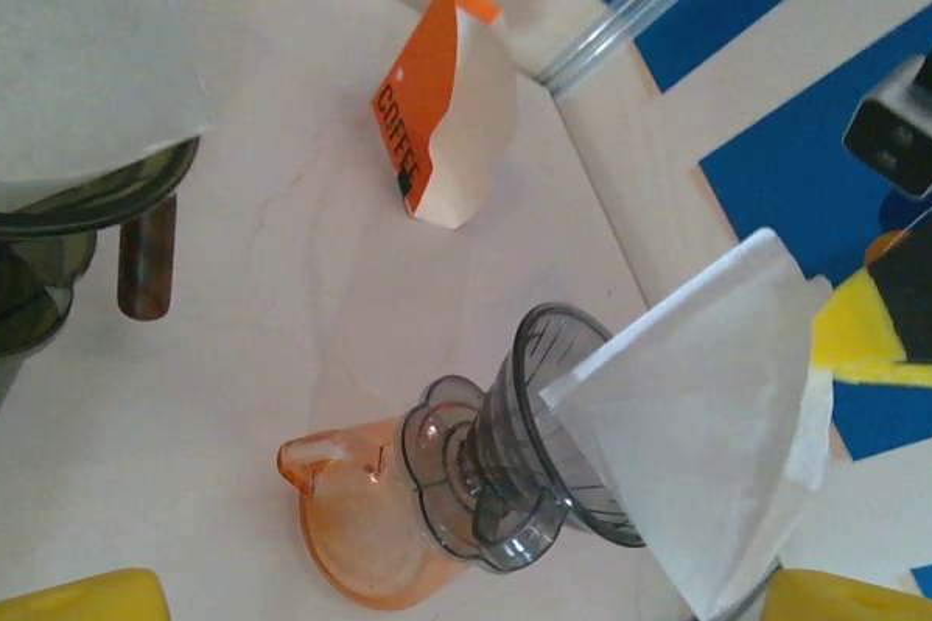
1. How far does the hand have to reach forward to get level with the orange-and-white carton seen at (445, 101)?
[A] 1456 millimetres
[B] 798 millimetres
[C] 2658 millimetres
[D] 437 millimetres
D
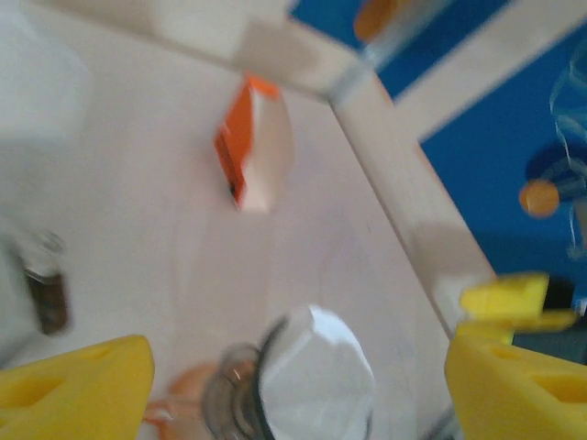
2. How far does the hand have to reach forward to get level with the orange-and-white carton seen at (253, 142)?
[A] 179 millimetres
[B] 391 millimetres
B
